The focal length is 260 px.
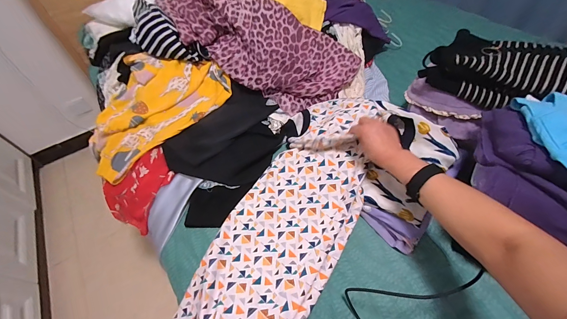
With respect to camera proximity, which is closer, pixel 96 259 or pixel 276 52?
pixel 276 52

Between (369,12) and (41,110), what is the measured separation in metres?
1.510

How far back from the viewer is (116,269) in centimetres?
111.9

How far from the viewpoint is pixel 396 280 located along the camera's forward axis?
500 millimetres

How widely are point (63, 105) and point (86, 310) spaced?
94.8 cm

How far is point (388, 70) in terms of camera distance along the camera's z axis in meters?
0.903

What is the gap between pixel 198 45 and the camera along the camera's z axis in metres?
0.715

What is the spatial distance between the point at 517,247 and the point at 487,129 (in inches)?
9.94

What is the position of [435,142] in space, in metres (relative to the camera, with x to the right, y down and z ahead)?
(0.329, -0.036, 0.559)

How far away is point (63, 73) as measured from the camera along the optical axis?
1.250 metres

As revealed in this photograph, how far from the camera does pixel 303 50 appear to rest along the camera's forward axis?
734 millimetres

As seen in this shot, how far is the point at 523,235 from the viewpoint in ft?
0.976

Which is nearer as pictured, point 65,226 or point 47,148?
point 65,226

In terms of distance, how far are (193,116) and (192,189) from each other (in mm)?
206

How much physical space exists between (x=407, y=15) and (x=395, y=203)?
2.955 feet

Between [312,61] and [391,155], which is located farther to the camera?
[312,61]

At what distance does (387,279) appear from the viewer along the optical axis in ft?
1.660

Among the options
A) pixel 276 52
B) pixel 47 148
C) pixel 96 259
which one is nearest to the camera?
pixel 276 52

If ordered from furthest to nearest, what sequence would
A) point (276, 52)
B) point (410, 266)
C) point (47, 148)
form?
point (47, 148) → point (276, 52) → point (410, 266)

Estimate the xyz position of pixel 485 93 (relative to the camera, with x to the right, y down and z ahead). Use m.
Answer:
(0.409, -0.134, 0.522)

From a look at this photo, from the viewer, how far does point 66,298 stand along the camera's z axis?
1.032 meters

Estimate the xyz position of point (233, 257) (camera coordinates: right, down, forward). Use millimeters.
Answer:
(-105, 207, 547)

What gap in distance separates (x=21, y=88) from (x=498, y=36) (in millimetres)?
1978
